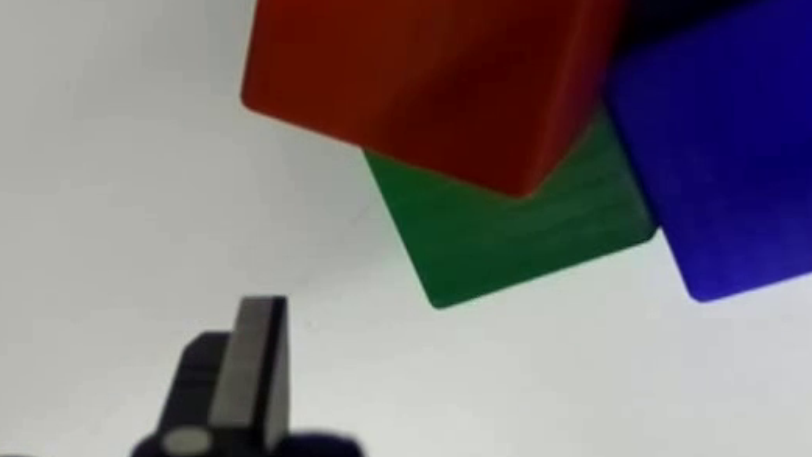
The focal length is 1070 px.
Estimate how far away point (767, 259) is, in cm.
19.5
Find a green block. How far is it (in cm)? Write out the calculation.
Position in the image: (488, 242)
Edges: (400, 233), (625, 160)
Size in the image = √((625 − 400)² + (233 − 160)²) = 237 px
Actual size ≈ 4.8 cm
Depth = focal length × actual size ÷ size in the image = 1070 × 4.8 ÷ 237 = 21.7 cm
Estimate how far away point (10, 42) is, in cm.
30.7
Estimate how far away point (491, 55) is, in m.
0.153
